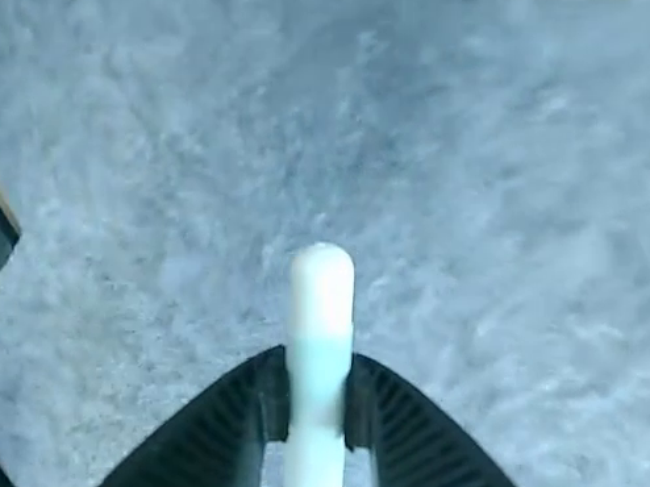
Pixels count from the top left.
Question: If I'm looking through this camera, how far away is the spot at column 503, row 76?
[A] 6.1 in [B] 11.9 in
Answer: [A] 6.1 in

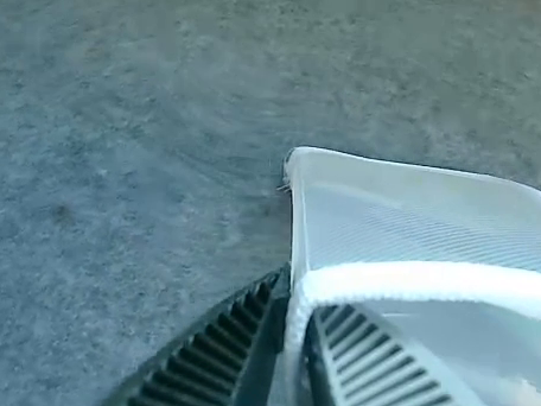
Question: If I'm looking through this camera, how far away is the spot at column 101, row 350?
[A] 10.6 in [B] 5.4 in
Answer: [A] 10.6 in

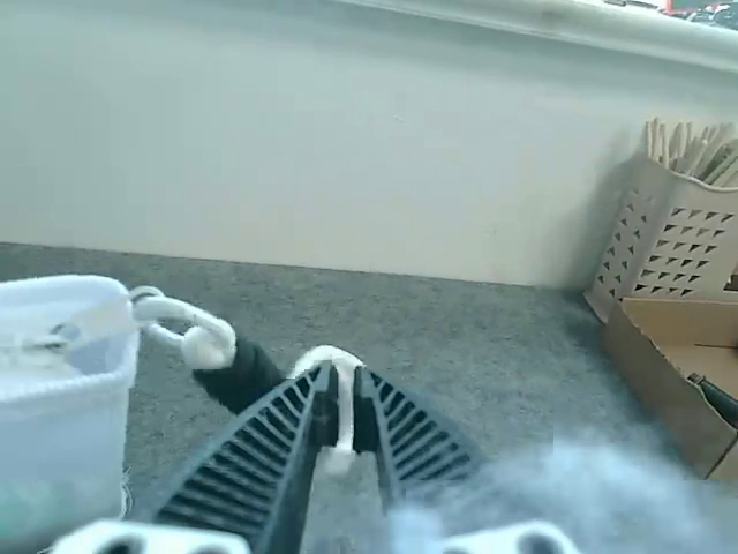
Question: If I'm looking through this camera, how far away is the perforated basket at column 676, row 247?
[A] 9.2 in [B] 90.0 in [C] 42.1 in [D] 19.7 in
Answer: [D] 19.7 in

